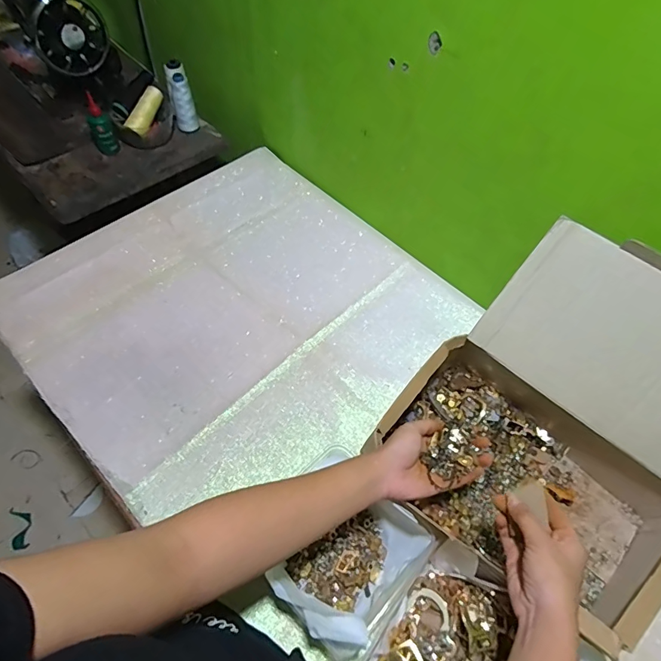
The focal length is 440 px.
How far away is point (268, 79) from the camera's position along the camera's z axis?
82.7 centimetres

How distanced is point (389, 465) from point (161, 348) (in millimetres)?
412

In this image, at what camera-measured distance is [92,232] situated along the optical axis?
31.13 inches

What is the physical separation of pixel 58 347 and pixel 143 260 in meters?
0.202

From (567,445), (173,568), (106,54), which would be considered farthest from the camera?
(106,54)

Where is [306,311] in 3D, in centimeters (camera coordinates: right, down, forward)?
(-4.0, -3.1, 72.5)

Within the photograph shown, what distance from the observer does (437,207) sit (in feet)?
2.372

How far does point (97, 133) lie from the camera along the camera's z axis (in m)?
0.863

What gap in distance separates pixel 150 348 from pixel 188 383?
8.9 cm

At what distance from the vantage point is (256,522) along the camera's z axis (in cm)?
37.0

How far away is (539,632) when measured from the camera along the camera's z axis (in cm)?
35.1

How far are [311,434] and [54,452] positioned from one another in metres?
1.086

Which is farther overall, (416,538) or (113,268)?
(113,268)

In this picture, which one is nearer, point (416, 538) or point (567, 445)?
point (416, 538)

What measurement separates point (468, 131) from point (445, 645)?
0.628 metres

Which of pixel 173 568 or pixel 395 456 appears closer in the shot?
pixel 173 568

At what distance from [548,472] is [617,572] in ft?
0.427

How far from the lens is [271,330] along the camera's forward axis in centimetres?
70.5

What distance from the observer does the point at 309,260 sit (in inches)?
30.88

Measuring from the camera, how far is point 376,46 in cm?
61.4

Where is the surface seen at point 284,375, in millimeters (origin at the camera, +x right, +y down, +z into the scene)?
(-69, 68, 661)

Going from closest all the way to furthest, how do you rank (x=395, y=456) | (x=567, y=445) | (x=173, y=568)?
(x=173, y=568) < (x=395, y=456) < (x=567, y=445)

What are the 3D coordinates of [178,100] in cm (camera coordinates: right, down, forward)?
(-32.3, -48.9, 92.4)
